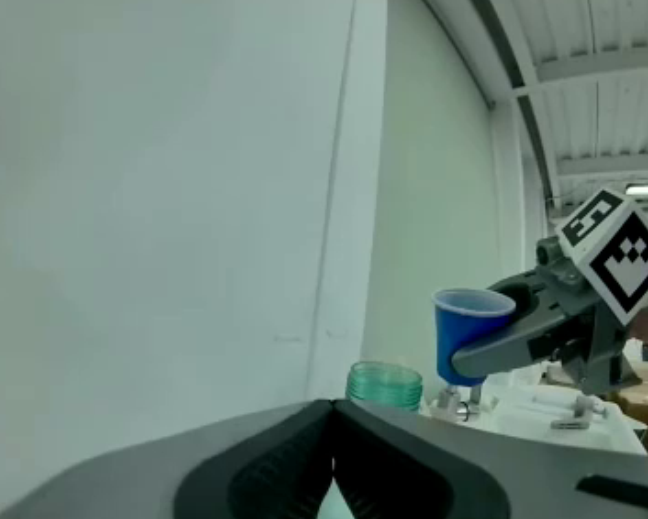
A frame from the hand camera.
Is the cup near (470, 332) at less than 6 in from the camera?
no
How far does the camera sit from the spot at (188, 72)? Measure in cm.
It's roughly 21.3 cm from the lens.
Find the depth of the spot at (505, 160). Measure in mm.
1630 mm.
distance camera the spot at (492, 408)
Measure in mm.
Looks like 661 mm.
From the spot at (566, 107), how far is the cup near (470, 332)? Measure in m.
About 2.992 m apart.
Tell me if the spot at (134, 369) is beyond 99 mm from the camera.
yes
